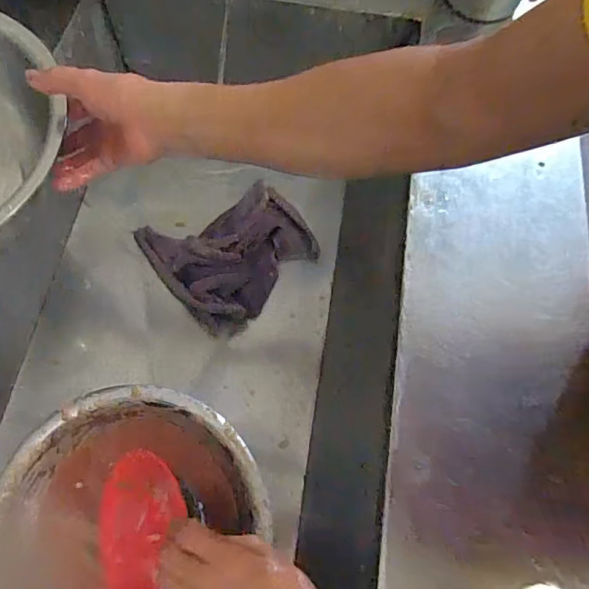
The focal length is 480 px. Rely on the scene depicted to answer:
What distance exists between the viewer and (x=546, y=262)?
59.6 centimetres

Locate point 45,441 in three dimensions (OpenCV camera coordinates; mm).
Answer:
(-272, 161, 482)

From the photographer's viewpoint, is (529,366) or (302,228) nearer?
(529,366)

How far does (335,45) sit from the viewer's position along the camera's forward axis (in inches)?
30.90

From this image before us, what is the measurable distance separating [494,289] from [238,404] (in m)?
0.33

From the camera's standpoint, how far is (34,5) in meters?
0.67

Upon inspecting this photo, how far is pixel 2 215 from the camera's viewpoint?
0.40 meters

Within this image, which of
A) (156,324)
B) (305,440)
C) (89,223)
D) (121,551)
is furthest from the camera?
(156,324)

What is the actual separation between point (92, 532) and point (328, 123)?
0.49m

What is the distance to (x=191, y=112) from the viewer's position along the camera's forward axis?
41.0 cm

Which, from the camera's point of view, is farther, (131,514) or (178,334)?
(178,334)

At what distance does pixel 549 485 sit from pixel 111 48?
2.706 ft

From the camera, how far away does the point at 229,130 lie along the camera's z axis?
41.3cm

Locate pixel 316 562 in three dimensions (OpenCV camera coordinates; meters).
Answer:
(0.022, 0.309, 0.554)

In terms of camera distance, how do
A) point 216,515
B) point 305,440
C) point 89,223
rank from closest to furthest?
point 216,515, point 305,440, point 89,223

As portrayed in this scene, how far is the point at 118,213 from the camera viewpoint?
73.8cm

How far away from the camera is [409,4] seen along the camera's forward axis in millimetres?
766

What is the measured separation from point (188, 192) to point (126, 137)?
1.044 ft

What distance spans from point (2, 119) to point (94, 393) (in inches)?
13.96

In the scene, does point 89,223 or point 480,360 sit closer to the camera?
point 480,360

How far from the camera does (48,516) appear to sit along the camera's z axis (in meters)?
0.49

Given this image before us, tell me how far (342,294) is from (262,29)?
409 mm

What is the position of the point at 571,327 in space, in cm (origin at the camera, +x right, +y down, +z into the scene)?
(27.9, 3.7, 56.4)
